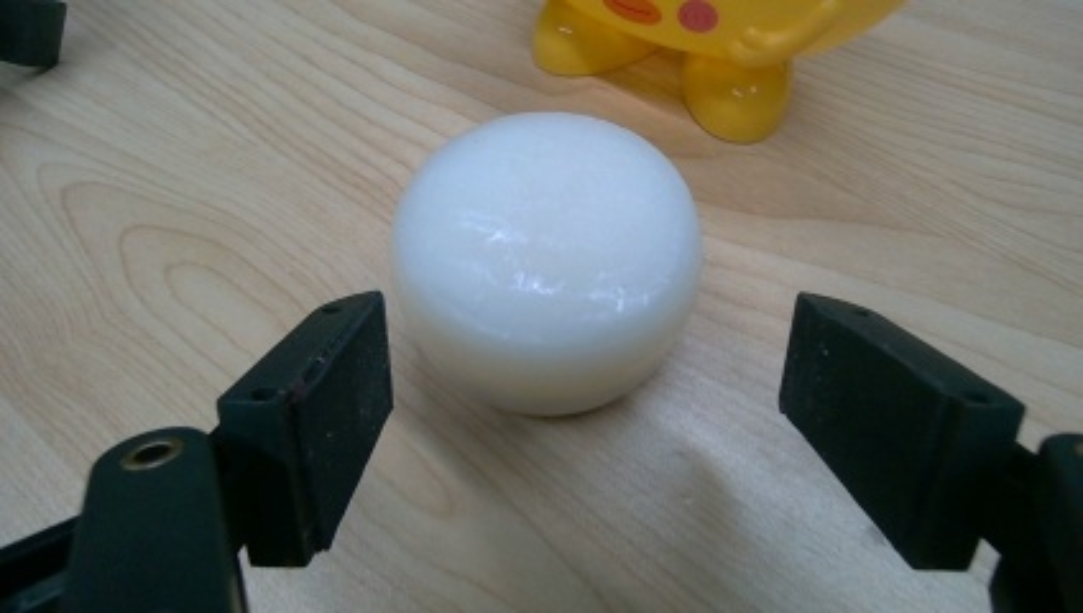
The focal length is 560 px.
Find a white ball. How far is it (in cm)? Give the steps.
Position in the image: (547, 226)
Edge pixels: (394, 264), (698, 264)
Size in the image = 698 − 394 = 304 px
Physical size ≈ 6.0 cm
Distance from the camera = focal length × physical size ÷ size in the image = 560 × 6.0 ÷ 304 = 11.1 cm
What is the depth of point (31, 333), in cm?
14.0
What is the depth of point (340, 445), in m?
0.076
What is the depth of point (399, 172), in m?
0.166
